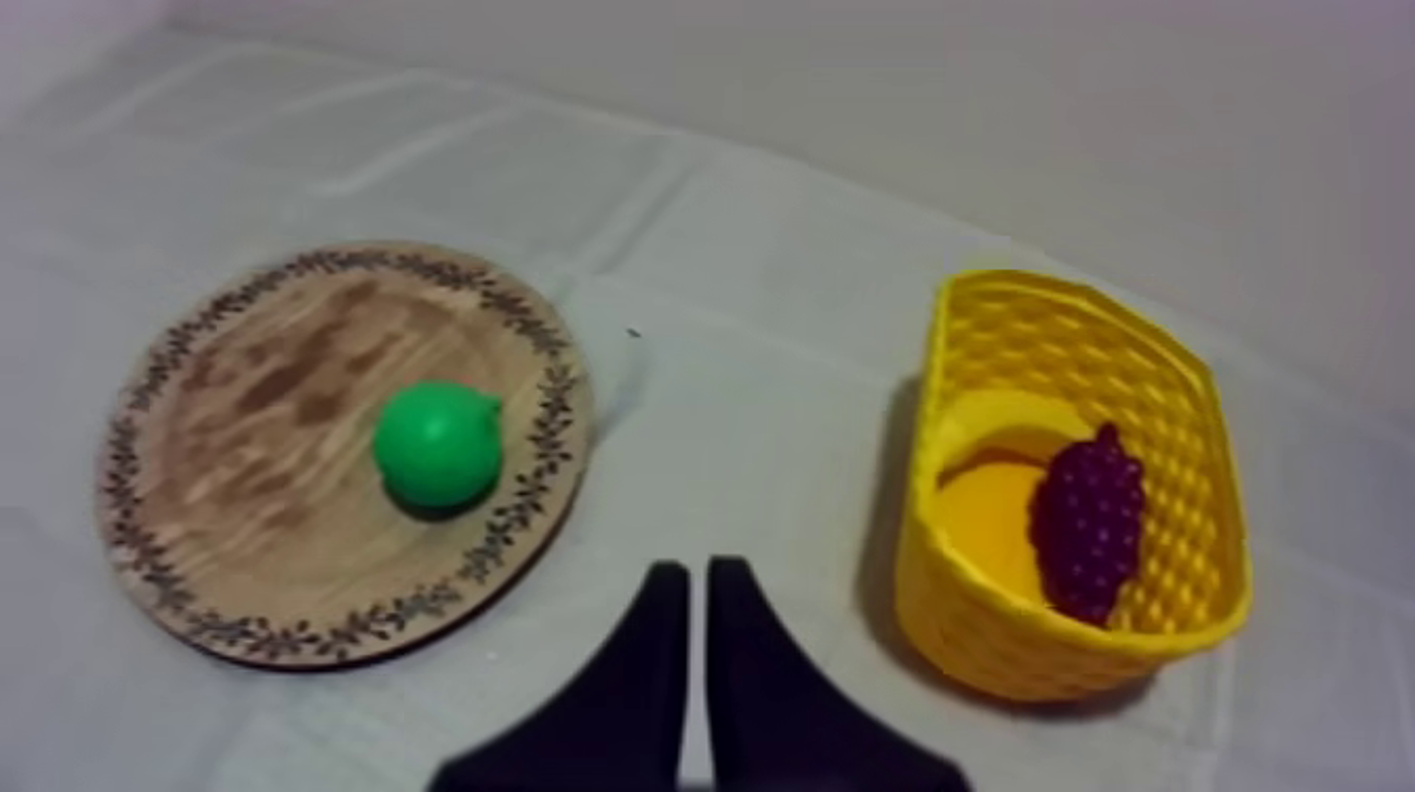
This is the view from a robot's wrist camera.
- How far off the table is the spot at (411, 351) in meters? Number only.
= 0.000
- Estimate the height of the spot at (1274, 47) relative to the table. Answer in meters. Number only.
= 0.233
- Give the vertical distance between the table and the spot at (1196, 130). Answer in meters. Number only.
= 0.145
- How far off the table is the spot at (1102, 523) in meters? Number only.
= 0.041
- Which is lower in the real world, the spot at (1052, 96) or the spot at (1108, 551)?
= spot at (1108, 551)
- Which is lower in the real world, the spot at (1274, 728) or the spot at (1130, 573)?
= spot at (1274, 728)
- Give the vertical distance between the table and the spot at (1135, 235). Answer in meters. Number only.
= 0.042
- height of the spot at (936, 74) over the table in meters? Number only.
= 0.107
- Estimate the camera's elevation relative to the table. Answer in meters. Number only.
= 0.362
